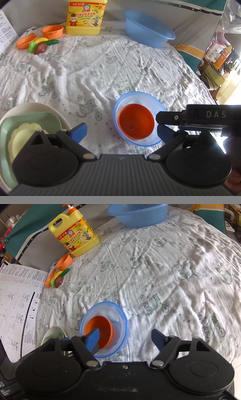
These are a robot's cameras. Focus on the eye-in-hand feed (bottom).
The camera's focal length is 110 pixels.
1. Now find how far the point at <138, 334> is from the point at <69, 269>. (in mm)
That's roughly 418 millimeters.
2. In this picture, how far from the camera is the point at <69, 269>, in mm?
That's 439 millimeters.
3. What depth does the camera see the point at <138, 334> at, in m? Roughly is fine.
Depth: 0.20 meters.
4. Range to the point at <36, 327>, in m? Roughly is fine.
It's about 0.43 meters away.
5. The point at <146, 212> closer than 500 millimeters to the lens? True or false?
true
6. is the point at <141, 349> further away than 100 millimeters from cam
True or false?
true
